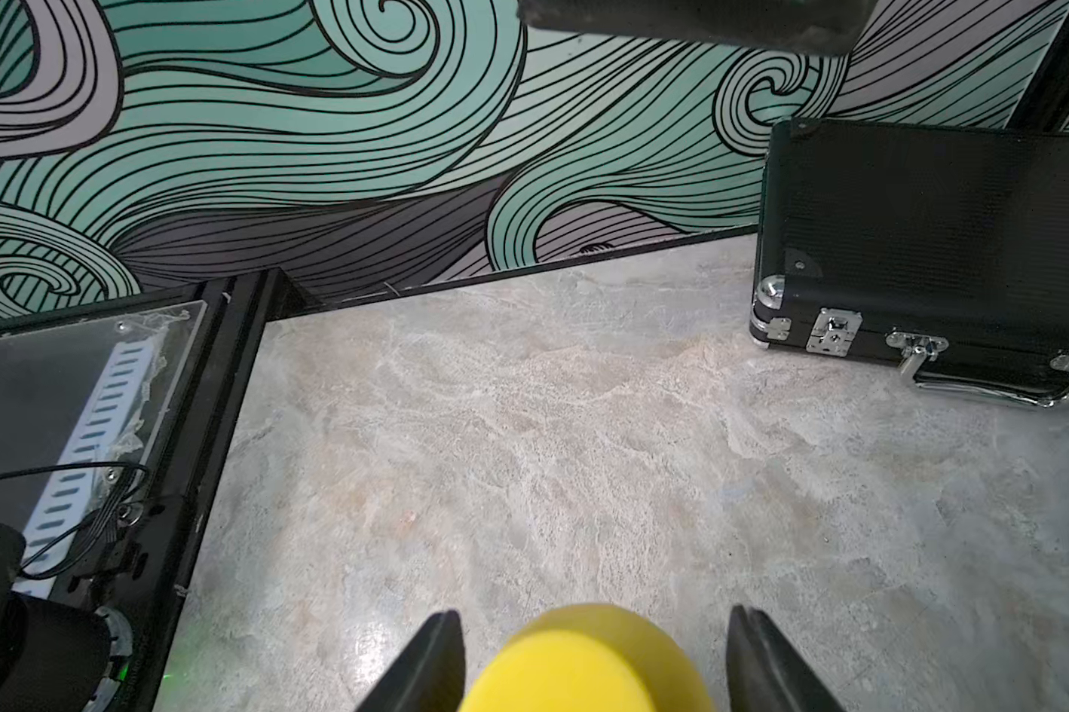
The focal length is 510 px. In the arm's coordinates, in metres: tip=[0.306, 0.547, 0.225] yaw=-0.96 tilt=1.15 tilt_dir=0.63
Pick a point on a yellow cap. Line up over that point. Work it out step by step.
Yellow cap: at (585, 710)
Going straight down, the gripper lands at: (588, 640)
Gap right in the picture ≈ 0.002 m
Gap up in the picture ≈ -0.013 m
Picture right, in the arm's axes = (cos(yaw), sin(yaw)) = (cos(-0.96), sin(-0.96)) = (0.574, -0.819)
Picture up, in the arm's axes = (-sin(yaw), cos(yaw)) = (0.819, 0.574)
Move = gap right × picture right + gap up × picture up = 0.002 × (0.574, -0.819) + (-0.013) × (0.819, 0.574) = (-0.009, -0.009) m
Target = tip + move = (0.306, 0.547) + (-0.009, -0.009) = (0.297, 0.538) m
Length of the move = √((-0.009)² + (-0.009)²) = 0.013 m
Lined up already (within 0.02 m)? 0.013 < 0.02, so yes
